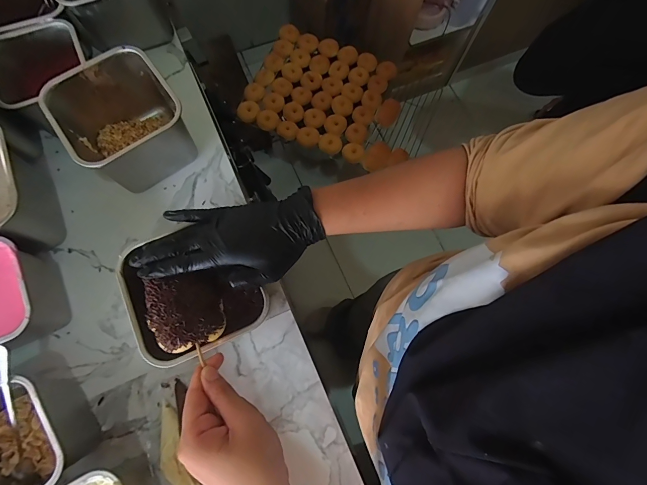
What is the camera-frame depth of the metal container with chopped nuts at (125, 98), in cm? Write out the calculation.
Opposite edges: (81, 63), (156, 184)
Real size across the line of sight ~ 19.2 cm
Size in the image = sqrt((156 - 81)**2 + (184 - 63)**2) = 142 px
Focal length ~ 340 px
Distance = focal length * real size / size in the image = 340 * 19.2 / 142 = 46.0 cm
